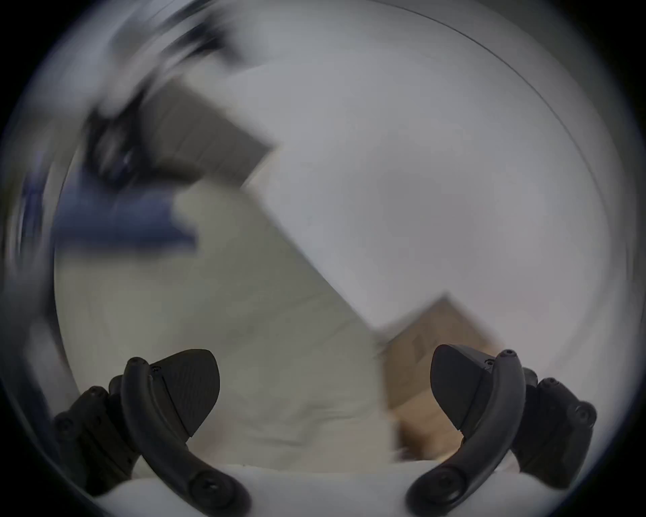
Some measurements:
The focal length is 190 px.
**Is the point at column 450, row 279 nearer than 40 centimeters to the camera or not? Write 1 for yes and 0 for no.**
0

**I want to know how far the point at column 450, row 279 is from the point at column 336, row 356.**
about 82 centimeters

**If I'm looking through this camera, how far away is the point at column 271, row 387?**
about 38 centimeters

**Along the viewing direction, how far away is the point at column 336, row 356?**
about 62 centimeters

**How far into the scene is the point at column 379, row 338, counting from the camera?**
about 96 centimeters

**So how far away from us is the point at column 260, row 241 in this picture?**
about 101 centimeters

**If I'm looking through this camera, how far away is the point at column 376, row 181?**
about 105 centimeters

